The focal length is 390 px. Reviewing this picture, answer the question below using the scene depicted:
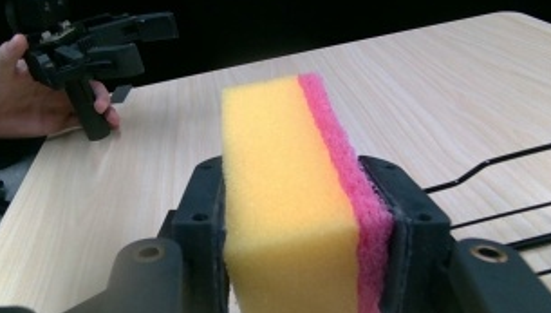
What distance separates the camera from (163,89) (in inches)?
18.71

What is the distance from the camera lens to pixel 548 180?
0.878 feet

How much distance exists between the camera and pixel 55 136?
41.5 cm

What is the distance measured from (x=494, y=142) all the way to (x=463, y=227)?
0.101 m

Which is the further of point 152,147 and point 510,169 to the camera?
point 152,147

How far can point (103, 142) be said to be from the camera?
392mm

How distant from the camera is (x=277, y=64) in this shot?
0.488 metres

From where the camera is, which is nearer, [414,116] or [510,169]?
[510,169]

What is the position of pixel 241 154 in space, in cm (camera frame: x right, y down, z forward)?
(-0.7, 0.0, 8.0)

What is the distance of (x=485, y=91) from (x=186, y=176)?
0.282m

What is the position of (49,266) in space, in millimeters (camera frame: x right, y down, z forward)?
(-156, 76, 262)

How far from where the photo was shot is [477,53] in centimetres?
43.4

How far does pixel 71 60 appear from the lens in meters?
0.297

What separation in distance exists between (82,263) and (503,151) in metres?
0.313

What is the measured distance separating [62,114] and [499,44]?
0.483m

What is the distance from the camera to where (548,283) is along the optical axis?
0.207 meters

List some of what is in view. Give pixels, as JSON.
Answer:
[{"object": "sponge", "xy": [291, 219]}, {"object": "basket wires", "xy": [535, 149]}]
